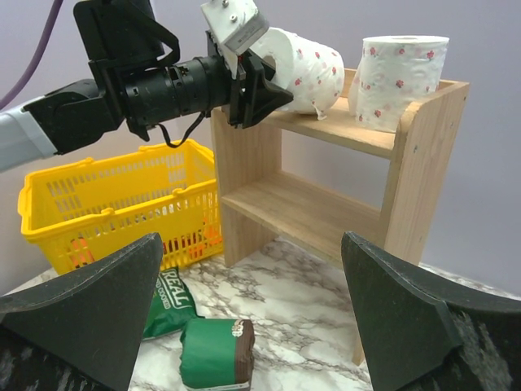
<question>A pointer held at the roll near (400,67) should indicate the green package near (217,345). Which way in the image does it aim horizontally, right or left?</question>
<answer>Left</answer>
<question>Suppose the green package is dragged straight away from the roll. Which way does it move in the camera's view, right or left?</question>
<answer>Left</answer>
